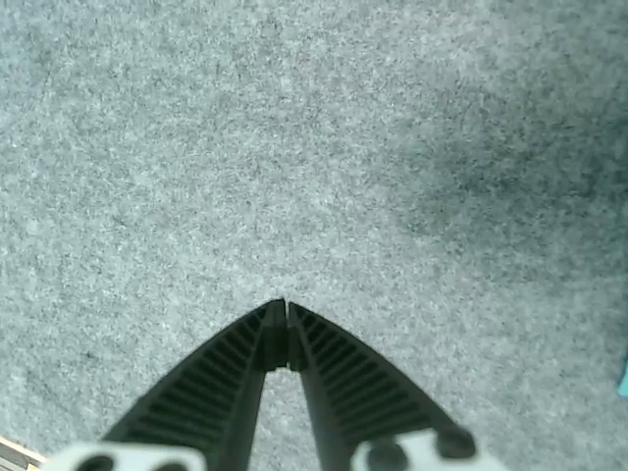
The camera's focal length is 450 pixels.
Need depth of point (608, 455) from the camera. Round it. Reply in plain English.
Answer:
The estimated depth of point (608, 455) from the camera is 22 centimeters.
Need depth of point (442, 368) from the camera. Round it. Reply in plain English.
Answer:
The estimated depth of point (442, 368) from the camera is 23 centimeters.
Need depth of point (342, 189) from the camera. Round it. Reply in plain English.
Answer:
The estimated depth of point (342, 189) from the camera is 21 centimeters.
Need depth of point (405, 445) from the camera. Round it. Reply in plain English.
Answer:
The estimated depth of point (405, 445) from the camera is 7 centimeters.
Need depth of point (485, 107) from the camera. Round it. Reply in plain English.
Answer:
The estimated depth of point (485, 107) from the camera is 19 centimeters.
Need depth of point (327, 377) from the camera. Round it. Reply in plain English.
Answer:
The estimated depth of point (327, 377) from the camera is 10 centimeters.
